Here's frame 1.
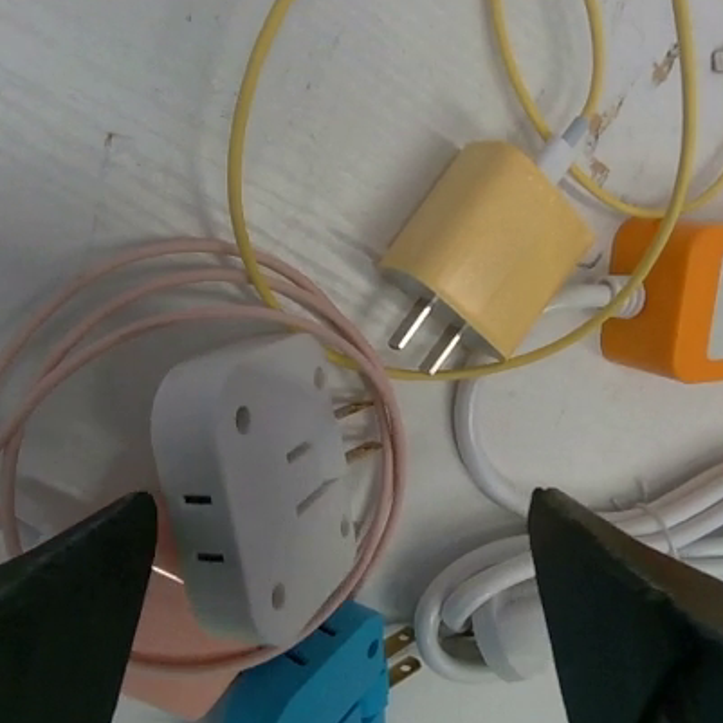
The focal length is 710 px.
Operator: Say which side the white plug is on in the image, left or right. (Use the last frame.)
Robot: left
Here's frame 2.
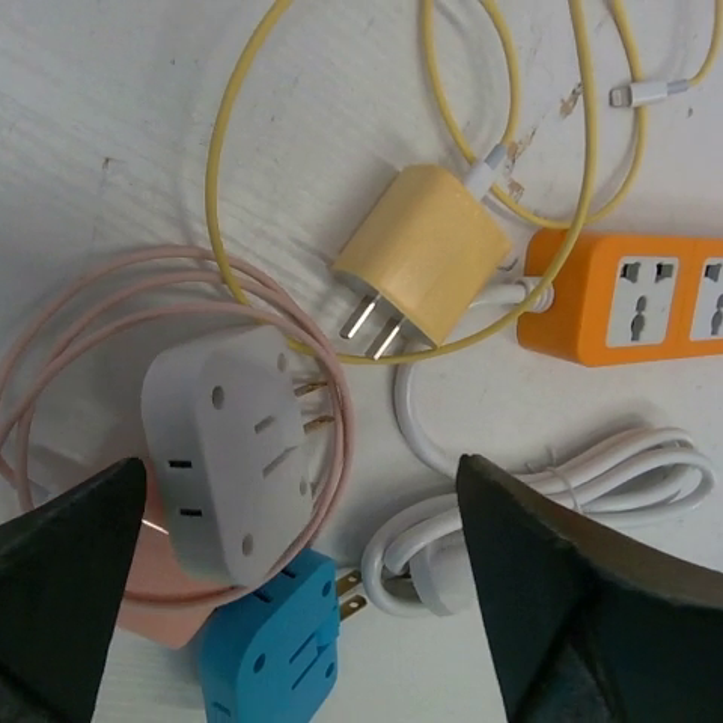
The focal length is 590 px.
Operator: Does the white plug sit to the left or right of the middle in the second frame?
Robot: left
